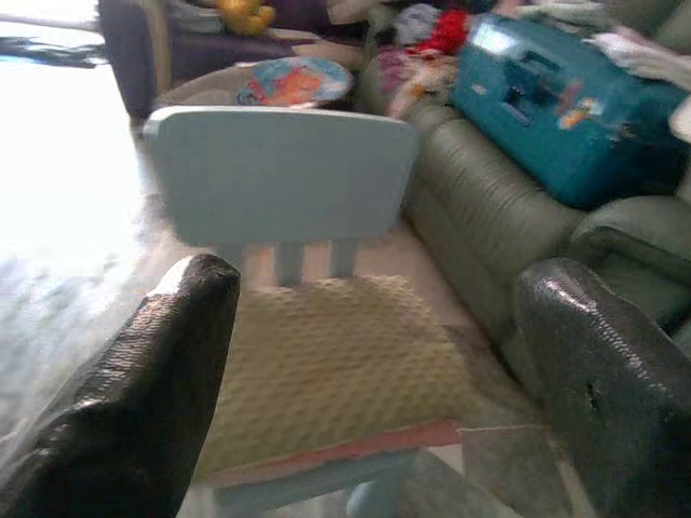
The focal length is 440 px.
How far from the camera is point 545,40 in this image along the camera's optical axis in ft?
3.334

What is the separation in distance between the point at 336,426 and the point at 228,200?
327 millimetres

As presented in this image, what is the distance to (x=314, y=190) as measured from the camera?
0.644 meters

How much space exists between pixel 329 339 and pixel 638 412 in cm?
55.3

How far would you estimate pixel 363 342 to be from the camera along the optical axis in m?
0.615

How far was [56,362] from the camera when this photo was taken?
3.079 feet

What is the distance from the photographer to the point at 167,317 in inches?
2.78

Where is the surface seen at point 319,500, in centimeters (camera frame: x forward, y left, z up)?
(84.1, 5.9, -45.9)

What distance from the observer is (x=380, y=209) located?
2.320 feet

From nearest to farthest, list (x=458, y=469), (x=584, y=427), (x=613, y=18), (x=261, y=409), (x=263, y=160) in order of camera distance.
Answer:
(x=584, y=427)
(x=261, y=409)
(x=263, y=160)
(x=458, y=469)
(x=613, y=18)

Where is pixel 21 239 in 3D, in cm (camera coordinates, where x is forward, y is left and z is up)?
(117.6, 88.0, 5.7)

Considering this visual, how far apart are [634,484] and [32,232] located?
57.60 inches

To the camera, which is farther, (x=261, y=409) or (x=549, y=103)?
(x=549, y=103)

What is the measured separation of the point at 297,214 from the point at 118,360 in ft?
1.968

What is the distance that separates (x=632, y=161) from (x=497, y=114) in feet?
1.224

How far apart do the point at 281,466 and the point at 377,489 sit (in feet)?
0.880

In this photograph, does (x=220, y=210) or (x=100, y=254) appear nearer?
(x=220, y=210)

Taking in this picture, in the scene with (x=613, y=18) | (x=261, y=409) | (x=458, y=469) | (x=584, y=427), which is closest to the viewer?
(x=584, y=427)

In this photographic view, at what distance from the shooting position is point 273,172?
23.81 inches

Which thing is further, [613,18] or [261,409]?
[613,18]

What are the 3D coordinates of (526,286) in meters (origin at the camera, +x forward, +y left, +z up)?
(0.098, -0.039, -0.006)

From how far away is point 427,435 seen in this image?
59.6cm

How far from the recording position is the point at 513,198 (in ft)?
3.331
